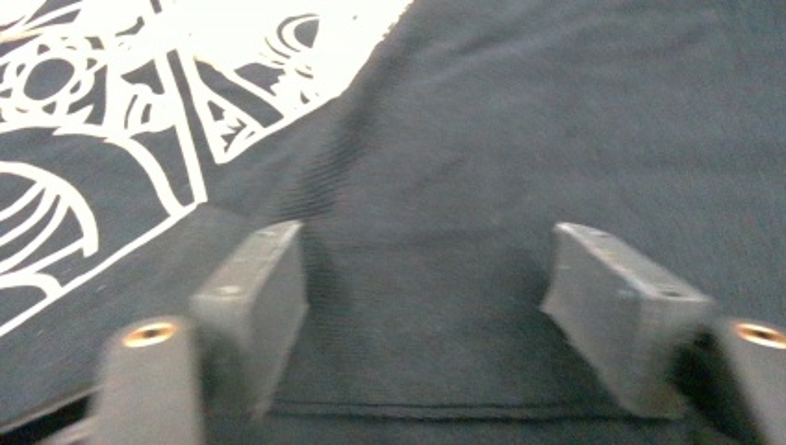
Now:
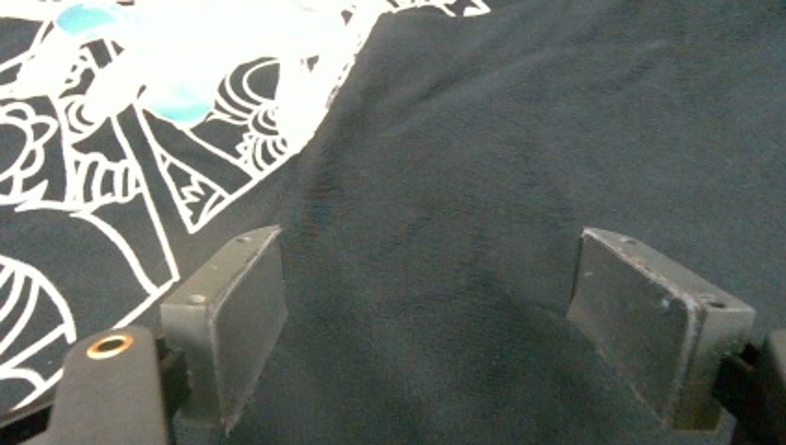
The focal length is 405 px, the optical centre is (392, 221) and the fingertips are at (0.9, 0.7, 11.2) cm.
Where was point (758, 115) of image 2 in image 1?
out of view
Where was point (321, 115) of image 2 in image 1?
[358, 64]
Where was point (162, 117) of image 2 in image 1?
[203, 60]
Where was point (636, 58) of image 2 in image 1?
[686, 27]
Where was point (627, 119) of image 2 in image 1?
[670, 83]
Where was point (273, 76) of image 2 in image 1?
[313, 30]
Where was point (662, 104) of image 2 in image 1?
[709, 71]
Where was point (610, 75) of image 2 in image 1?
[658, 42]
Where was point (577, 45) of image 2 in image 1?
[625, 11]
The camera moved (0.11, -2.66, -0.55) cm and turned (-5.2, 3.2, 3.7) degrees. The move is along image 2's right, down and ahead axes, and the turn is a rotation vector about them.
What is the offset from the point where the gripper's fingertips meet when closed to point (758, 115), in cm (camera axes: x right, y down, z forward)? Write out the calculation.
Same point in image 1: out of view, so can't triangulate
Estimated depth ≈ 13.3 cm
Right of the camera ≈ 12.2 cm
Down from the camera ≈ -3.5 cm
Offset = (right, down, depth) - fingertips = (12.2, -3.5, 13.3) - (0.9, 0.7, 11.2) = (11.3, -4.2, 2.1) cm
Would closing now pinch that exact spot? no
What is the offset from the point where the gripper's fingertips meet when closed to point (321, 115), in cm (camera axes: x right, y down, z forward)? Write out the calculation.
Same point in image 1: (358, 64)
Lens distortion: small
Without the rotation = (358, 64) rotated by (5.2, -3.2, -3.7) degrees = (321, 22)
Disparity in y = 22 - 115 = -93 px
Pixels from centre = 22 - 221 = -199 px
Depth = (focal length · move down - pixels from centre · move ahead) / disparity = (405 · (-2.66) - (-199) · (-0.55)) / (-93) = (-1077.3 - 109.45) / (-93) = -1186.75 / (-93) = 12.8 cm
Right of the camera = (x - centre x) · depth / focal length = (321 - 392) · 12.8 / 405 = -2.2 cm
Down from the camera = (y - centre y) · depth / focal length = (115 - 221) · 12.8 / 405 = -3.4 cm
Offset = (right, down, depth) - fingertips = (-2.2, -3.4, 12.8) - (0.9, 0.7, 11.2) = (-3.1, -4.1, 1.6) cm
Would closing now pinch that exact spot? no
